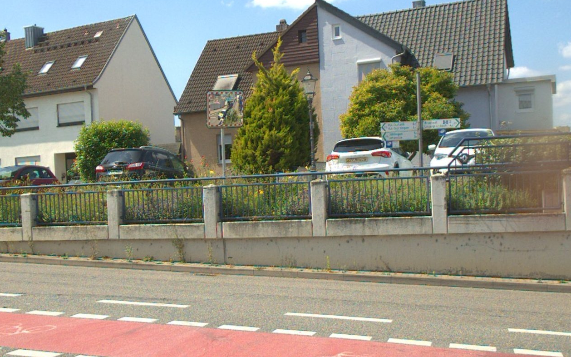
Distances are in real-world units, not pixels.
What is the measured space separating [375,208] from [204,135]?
80.2ft

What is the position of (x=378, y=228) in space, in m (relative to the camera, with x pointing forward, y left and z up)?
(15.80, -1.99, -1.02)

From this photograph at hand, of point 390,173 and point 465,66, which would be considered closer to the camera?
point 390,173

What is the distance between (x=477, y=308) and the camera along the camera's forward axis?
1141 cm

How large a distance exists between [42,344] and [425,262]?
983 centimetres

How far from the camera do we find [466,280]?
15.0 meters

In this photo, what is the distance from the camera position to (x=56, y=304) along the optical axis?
1040cm

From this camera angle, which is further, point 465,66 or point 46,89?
point 46,89

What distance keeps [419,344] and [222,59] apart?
35.5 metres

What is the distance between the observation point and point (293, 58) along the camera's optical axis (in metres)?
37.6

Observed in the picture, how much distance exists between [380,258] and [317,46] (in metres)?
22.7

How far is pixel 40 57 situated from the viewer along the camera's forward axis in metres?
48.9

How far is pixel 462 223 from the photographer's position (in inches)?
606

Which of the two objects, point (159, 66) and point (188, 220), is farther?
point (159, 66)

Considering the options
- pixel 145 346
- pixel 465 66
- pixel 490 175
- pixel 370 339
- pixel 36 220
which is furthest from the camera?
pixel 465 66

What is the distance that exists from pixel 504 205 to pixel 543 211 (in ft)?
2.46

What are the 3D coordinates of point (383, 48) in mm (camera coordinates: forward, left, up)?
(36074, -4739, 5968)

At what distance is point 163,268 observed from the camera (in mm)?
16746

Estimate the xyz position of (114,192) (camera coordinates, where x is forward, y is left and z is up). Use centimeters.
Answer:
(1749, 413, -32)

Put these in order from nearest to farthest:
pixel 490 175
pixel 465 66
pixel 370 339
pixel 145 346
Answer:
pixel 145 346 → pixel 370 339 → pixel 490 175 → pixel 465 66

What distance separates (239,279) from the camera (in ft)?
48.8

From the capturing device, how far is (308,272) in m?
15.8

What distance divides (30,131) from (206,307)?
38.9 m
